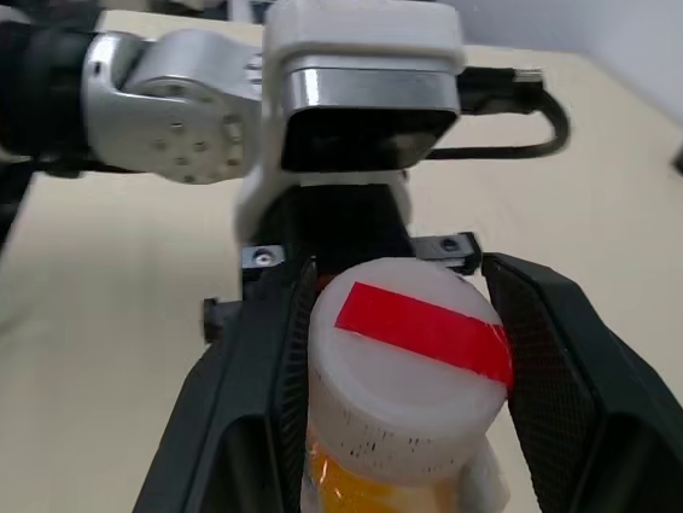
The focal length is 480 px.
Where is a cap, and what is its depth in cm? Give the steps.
Location: (409, 350)
Edge pixels: (410, 258), (410, 484)
Span in pixels = 484 - 258 = 226 px
Real span ≈ 4.1 cm
Depth = focal length × real span / span in pixels = 480 × 4.1 / 226 = 8.7 cm
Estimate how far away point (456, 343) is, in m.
0.083
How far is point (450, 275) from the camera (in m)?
0.094
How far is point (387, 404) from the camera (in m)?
0.077
